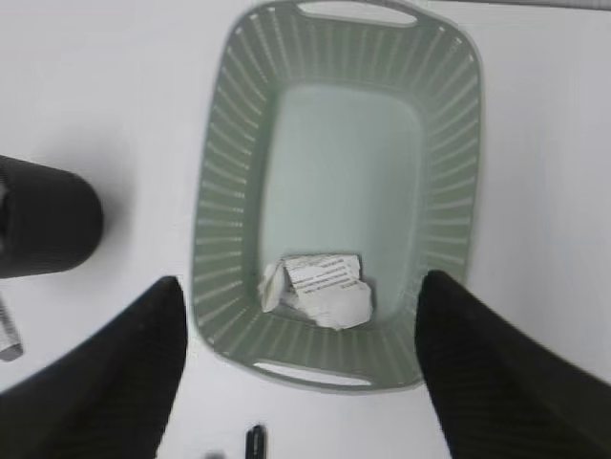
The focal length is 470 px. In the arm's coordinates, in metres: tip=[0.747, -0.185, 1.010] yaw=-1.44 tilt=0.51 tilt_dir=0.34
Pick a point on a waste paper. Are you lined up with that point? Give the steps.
Waste paper: at (319, 290)
Going straight down, the gripper lands at: (332, 269)
Offset right in the image ≈ -0.009 m
Offset up in the image ≈ -0.014 m
Image right, in the arm's axes = (cos(yaw), sin(yaw)) = (cos(-1.44), sin(-1.44)) = (0.130, -0.991)
Image up, in the arm's axes = (-sin(yaw), cos(yaw)) = (0.991, 0.130)
Move = offset right * image right + offset up * image up = -0.009 * (0.130, -0.991) + (-0.014) * (0.991, 0.130) = (-0.015, 0.007) m
Target = tip + move = (0.747, -0.185) + (-0.015, 0.007) = (0.732, -0.178) m
Distance to move = sqrt((-0.015)^2 + 0.007^2) = 0.017 m
Lined up (within 0.02 m)? 0.017 < 0.02, so yes
